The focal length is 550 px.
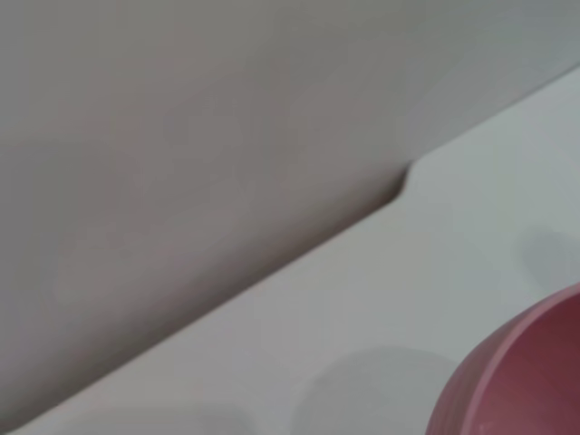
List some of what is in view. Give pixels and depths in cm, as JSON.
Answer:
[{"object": "small notch", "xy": [399, 186], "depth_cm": 47.8}, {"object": "plain grey wall", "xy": [182, 119], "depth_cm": 26.6}]

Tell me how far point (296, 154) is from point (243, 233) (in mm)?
64

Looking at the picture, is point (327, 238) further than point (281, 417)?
Yes

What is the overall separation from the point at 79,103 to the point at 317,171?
0.612 ft

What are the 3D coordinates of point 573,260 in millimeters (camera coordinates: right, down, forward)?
(205, 29, 396)

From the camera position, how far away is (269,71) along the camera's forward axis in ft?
0.934

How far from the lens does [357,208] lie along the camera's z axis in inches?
17.83

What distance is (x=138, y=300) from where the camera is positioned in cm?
33.6

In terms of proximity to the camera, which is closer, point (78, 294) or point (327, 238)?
point (78, 294)

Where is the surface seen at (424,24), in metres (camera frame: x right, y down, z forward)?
(0.088, -0.123, 0.350)

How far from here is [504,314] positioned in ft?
1.182

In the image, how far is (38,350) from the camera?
1.000 ft

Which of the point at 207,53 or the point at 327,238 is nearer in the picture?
the point at 207,53

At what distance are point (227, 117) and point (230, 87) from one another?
17 millimetres

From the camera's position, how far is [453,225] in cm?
41.4

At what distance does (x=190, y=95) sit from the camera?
0.855 ft

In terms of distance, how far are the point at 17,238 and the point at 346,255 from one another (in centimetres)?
21.6

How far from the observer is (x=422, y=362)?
333 millimetres
